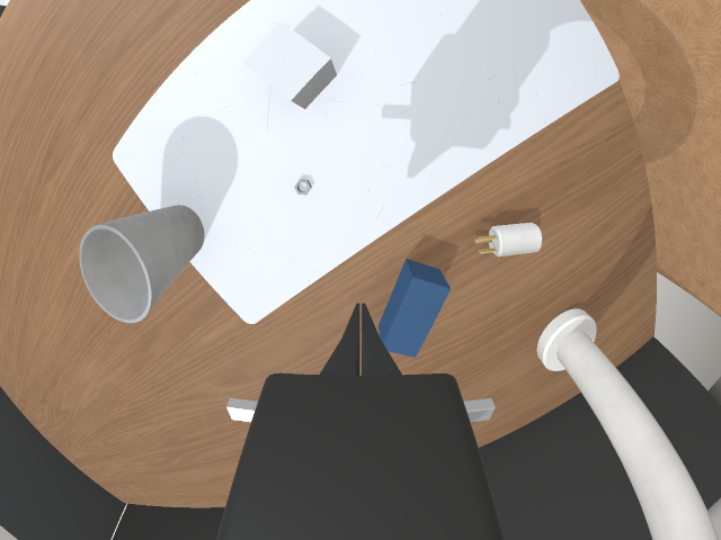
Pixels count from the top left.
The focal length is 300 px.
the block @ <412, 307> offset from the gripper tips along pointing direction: 7 centimeters
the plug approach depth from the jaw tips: 8 centimeters
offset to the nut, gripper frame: left 6 centimeters, up 6 centimeters, forward 11 centimeters
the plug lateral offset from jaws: right 14 centimeters
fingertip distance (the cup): 15 centimeters
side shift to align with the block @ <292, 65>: left 5 centimeters
